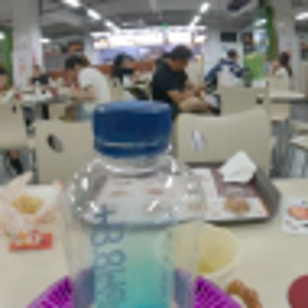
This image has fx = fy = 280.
If I'm looking through this camera, how far away is point 238,290 in centimeters? Round it.
Answer: 24 centimeters.
does point 225,183 sit closer to the lens than point 53,137 does
Answer yes or no.
Answer: Yes.
Estimate, in the real 3D scene, the distance from point 53,137 to point 179,92. (Unit: centimeters) Round it.
Answer: 193 centimeters.
How far is point 140,219 from me, looking through this camera in centimeters? Round it.
Answer: 8 centimeters.
From where the camera sits, does point 128,17 lie nearer than point 1,105? Answer yes or no.
Answer: No.
